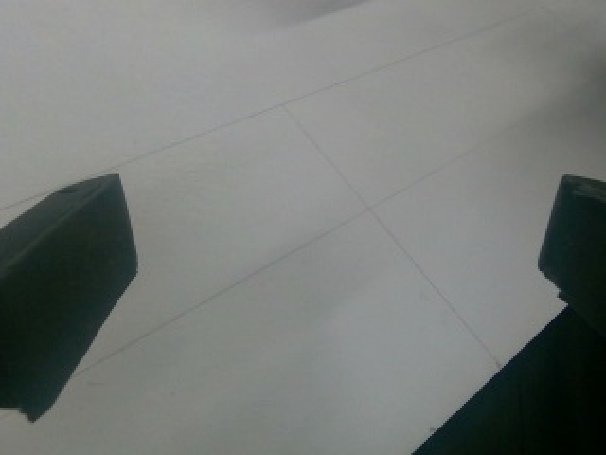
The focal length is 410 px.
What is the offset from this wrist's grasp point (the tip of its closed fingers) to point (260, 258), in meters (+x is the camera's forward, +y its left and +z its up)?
(0.106, 0.029, -0.021)

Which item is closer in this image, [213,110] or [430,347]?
[430,347]

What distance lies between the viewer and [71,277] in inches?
2.70

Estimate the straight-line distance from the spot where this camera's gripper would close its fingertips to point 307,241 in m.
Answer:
0.117

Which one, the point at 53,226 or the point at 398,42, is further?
the point at 398,42

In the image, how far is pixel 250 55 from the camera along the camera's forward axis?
0.950 ft

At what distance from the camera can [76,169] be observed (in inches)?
8.74

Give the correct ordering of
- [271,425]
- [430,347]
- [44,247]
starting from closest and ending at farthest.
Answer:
[44,247], [271,425], [430,347]

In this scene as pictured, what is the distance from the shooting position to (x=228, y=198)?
229mm

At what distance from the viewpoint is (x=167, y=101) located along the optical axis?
25.6cm

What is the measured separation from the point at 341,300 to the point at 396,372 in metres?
0.043

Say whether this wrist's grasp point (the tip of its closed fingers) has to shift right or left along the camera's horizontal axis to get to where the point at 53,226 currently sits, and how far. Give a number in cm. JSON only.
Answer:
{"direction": "left", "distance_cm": 4.6}

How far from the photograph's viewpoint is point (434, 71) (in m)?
0.315

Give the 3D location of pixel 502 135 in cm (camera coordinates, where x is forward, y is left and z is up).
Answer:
(29.1, -14.3, 6.6)

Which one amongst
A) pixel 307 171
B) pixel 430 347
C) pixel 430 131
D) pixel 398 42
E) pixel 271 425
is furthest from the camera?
pixel 398 42

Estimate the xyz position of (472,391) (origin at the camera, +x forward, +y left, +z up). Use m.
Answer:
(0.197, -0.082, -0.080)

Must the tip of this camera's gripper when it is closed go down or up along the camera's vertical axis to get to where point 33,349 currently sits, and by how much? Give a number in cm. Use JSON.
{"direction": "down", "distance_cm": 2.3}

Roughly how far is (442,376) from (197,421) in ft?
0.378

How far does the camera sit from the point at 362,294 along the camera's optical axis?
21.3 centimetres

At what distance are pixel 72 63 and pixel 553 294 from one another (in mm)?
323

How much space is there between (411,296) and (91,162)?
0.188m

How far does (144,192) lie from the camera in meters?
0.222

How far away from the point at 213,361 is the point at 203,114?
0.490 feet

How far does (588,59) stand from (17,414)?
0.472 meters

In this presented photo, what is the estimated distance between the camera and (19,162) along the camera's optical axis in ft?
0.719

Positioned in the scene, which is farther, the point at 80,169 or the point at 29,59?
the point at 29,59

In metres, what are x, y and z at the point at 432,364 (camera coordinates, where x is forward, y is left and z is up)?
(0.200, -0.064, -0.068)
